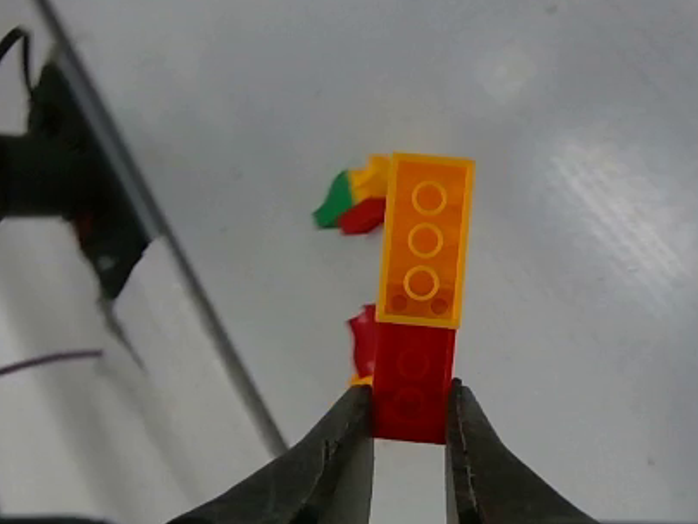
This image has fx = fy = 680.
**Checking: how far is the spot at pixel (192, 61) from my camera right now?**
46.2 centimeters

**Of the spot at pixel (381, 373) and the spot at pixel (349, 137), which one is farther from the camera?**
The spot at pixel (349, 137)

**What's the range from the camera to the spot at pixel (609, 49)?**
25.5 centimeters

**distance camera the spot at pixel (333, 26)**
36.4 centimeters

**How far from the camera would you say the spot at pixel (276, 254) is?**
41.2 centimeters

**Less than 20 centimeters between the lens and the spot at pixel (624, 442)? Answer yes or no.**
No

